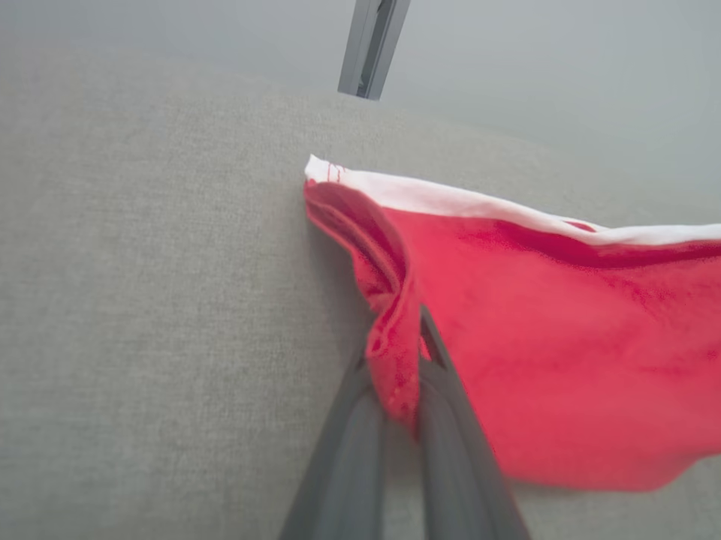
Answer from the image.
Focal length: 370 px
distance from point (601, 388) to the red cloth near (601, 361) ... 0.015 m.
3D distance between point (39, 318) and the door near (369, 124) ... Not visible.
point (113, 443) or point (161, 67) in front ... Point (113, 443).
